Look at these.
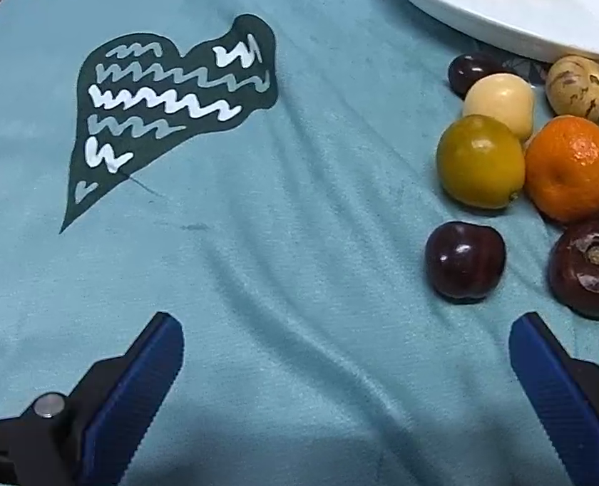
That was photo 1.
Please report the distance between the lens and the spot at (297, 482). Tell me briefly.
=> The depth of the spot at (297, 482) is 0.125 m.
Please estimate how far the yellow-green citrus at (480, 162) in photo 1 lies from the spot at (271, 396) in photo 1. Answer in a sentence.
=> The segment joining the yellow-green citrus at (480, 162) in photo 1 and the spot at (271, 396) in photo 1 has a length of 0.118 m.
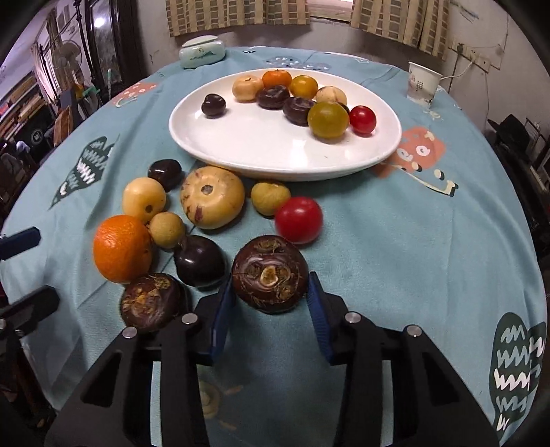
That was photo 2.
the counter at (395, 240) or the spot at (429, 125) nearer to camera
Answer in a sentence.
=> Between the counter at (395, 240) and the spot at (429, 125), the one closer to the camera is the counter at (395, 240).
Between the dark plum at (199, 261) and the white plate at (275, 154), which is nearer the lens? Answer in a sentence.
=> Between the dark plum at (199, 261) and the white plate at (275, 154), the nearer to the camera turns out to be the dark plum.
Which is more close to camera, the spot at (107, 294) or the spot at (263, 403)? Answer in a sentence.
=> When the spot at (107, 294) and the spot at (263, 403) are compared by distance to the camera, the closer is the spot at (263, 403).
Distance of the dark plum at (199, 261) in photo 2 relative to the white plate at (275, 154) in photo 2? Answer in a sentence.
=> A string stretched from the white plate at (275, 154) in photo 2 to the dark plum at (199, 261) in photo 2 would measure 0.121 m.
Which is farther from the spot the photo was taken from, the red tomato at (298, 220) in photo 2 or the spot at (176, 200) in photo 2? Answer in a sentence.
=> Out of the red tomato at (298, 220) in photo 2 and the spot at (176, 200) in photo 2, the one further from the camera is the spot at (176, 200) in photo 2.
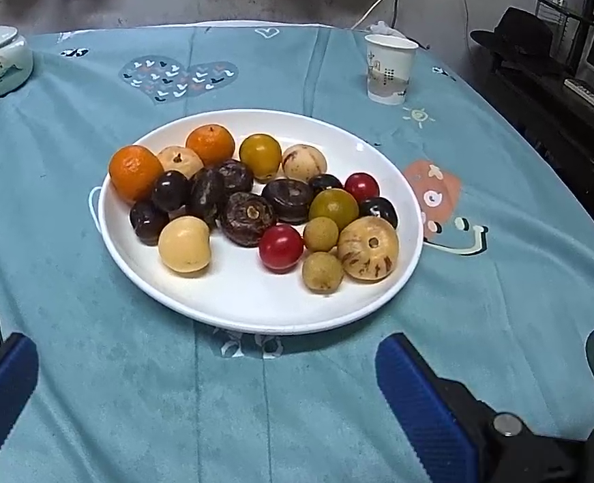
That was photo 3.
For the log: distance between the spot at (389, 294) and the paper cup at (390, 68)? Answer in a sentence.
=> As the crow flies, the spot at (389, 294) to the paper cup at (390, 68) is 0.345 m.
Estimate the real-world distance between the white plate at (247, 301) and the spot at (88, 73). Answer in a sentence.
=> Between the white plate at (247, 301) and the spot at (88, 73), the distance is 0.430 m.
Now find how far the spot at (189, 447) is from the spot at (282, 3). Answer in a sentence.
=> The 3D distance between the spot at (282, 3) and the spot at (189, 447) comes to 1.200 m.
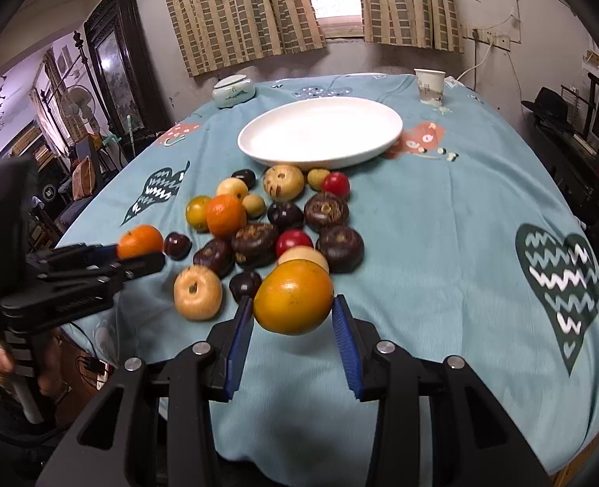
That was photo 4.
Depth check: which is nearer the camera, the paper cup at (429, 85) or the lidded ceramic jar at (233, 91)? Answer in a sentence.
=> Checking the paper cup at (429, 85) against the lidded ceramic jar at (233, 91), the one with less depth is the paper cup.
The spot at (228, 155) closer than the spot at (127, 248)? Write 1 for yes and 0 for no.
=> 0
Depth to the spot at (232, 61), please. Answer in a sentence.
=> The spot at (232, 61) appears at a camera distance of 1.058 m.
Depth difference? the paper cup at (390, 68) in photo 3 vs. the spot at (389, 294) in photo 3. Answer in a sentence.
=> Taking the spot at (389, 294) in photo 3 as the reference, the paper cup at (390, 68) in photo 3 is farther away by 0.228 m.
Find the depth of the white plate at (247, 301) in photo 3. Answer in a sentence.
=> From where the picture was taken, the white plate at (247, 301) in photo 3 is about 0.282 m away.
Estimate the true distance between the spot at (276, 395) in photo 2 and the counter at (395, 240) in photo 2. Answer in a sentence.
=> The distance from the spot at (276, 395) in photo 2 to the counter at (395, 240) in photo 2 is 0.128 m.
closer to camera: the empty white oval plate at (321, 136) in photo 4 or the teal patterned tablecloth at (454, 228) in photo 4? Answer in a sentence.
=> Between the empty white oval plate at (321, 136) in photo 4 and the teal patterned tablecloth at (454, 228) in photo 4, the one closer to the camera is the teal patterned tablecloth.
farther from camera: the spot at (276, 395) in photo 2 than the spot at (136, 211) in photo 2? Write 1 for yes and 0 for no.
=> 0
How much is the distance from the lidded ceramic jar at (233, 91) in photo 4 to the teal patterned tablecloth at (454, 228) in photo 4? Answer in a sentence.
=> The actual distance between the lidded ceramic jar at (233, 91) in photo 4 and the teal patterned tablecloth at (454, 228) in photo 4 is close to 0.679 m.
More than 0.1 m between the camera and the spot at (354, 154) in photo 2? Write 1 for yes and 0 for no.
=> 1
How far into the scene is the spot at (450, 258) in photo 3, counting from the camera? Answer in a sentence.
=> The camera depth at the spot at (450, 258) in photo 3 is 0.337 m.
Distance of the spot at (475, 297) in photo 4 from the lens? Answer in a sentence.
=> The spot at (475, 297) in photo 4 has a depth from the camera of 0.148 m.
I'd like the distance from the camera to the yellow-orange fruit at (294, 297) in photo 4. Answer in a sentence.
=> Seen from the camera, the yellow-orange fruit at (294, 297) in photo 4 lies at a depth of 0.105 m.
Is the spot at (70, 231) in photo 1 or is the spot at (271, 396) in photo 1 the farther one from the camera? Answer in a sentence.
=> Of the spot at (70, 231) in photo 1 and the spot at (271, 396) in photo 1, the one with the larger depth is the spot at (70, 231) in photo 1.
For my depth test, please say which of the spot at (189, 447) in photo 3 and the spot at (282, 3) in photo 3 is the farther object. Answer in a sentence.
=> Of the spot at (189, 447) in photo 3 and the spot at (282, 3) in photo 3, the one with the larger depth is the spot at (282, 3) in photo 3.
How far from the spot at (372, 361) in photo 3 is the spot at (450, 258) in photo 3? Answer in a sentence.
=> The Euclidean distance from the spot at (450, 258) in photo 3 to the spot at (372, 361) in photo 3 measures 0.120 m.
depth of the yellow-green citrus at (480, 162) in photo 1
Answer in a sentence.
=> Seen from the camera, the yellow-green citrus at (480, 162) in photo 1 lies at a depth of 0.162 m.
